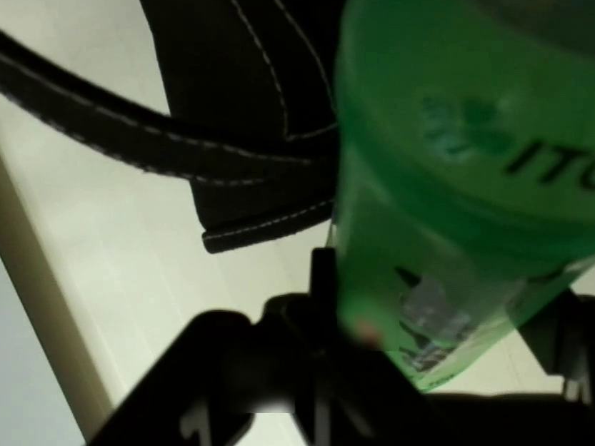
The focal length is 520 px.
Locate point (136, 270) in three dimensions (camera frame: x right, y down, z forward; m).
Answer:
(-0.177, 0.052, 0.589)

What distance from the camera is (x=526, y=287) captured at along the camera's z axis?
91mm

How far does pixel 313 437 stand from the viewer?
11.0cm

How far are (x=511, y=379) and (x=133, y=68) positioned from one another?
418 mm

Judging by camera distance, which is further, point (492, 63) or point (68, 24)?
point (68, 24)

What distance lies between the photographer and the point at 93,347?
2.260ft

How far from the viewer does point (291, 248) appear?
46.4 centimetres

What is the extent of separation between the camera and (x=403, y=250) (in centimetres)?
9.4

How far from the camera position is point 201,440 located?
0.309 feet

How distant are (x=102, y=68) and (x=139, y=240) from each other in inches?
7.00

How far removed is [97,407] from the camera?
2.433ft

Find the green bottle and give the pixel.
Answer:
(521, 153)

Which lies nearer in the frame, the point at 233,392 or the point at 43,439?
the point at 233,392

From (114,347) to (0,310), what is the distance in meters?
0.144

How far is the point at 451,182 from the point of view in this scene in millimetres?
77

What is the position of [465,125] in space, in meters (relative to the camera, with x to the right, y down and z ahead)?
(0.024, -0.014, 0.072)

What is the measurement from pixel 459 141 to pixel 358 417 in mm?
46

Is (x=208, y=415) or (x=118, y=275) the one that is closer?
(x=208, y=415)
